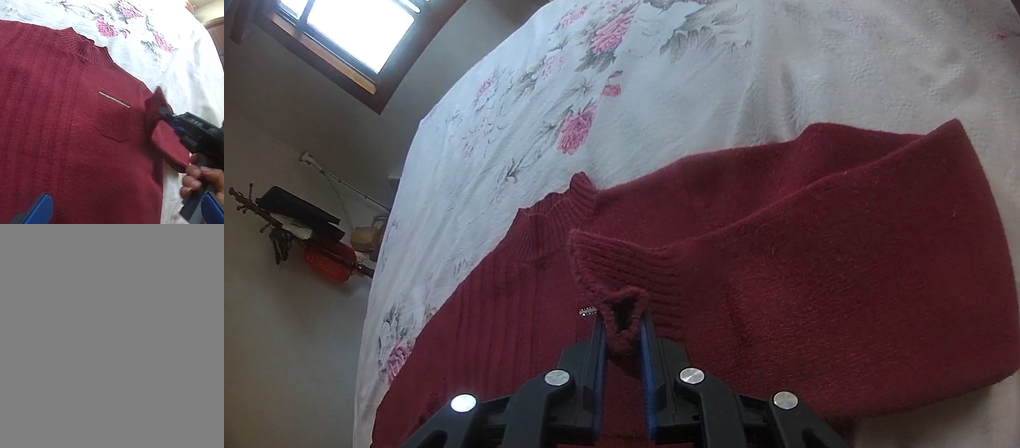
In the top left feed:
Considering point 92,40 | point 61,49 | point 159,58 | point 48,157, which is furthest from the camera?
point 159,58

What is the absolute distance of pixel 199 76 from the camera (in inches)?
30.71

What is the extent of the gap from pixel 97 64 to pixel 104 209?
1.025ft

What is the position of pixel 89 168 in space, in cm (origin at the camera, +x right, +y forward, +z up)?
(-3.8, 29.4, -9.3)

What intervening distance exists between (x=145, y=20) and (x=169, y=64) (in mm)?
228

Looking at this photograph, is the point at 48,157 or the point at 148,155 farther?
the point at 148,155

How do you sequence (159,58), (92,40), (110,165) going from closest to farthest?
1. (110,165)
2. (92,40)
3. (159,58)

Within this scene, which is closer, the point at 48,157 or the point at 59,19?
the point at 48,157

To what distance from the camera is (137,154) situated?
0.374m

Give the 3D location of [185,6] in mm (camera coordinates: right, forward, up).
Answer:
(700, 1505, 1114)

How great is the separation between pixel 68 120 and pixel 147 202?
0.232 metres

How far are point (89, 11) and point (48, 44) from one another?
0.825 ft

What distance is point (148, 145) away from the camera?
406 mm

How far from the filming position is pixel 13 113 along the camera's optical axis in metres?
0.245

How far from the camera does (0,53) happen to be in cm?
25.7

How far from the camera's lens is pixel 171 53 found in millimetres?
738

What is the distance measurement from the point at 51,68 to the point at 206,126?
0.989 feet

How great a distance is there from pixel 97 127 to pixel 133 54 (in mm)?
306

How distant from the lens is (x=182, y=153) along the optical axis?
1.570 ft

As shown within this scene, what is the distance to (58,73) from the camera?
326 mm

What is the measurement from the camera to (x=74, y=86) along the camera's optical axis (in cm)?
33.9

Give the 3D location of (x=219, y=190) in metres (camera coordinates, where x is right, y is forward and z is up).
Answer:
(0.186, 0.250, -0.129)
